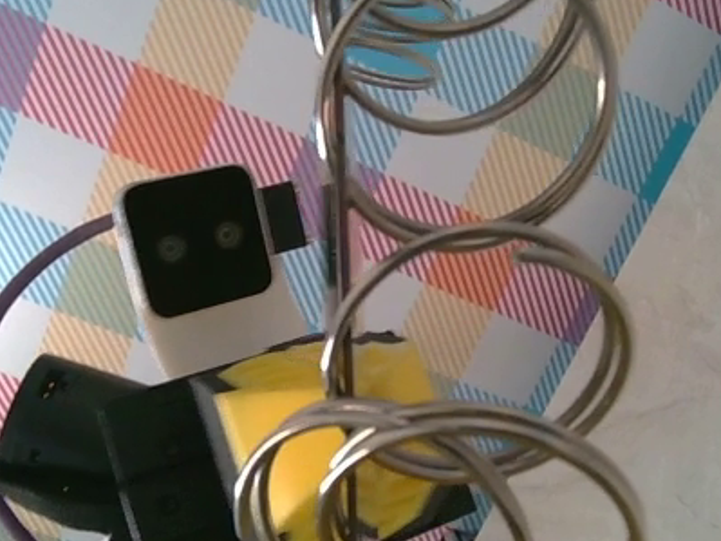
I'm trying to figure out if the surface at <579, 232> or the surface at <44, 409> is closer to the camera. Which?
Closer: the surface at <44, 409>
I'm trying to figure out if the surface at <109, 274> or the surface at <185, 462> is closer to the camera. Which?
Closer: the surface at <185, 462>
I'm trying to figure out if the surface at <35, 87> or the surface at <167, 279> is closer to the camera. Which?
Closer: the surface at <167, 279>
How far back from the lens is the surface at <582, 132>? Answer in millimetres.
Close to 760 millimetres.
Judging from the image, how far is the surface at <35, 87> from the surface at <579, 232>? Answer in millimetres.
roughly 571 millimetres
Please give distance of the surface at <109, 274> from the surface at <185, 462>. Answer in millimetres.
Approximately 569 millimetres.
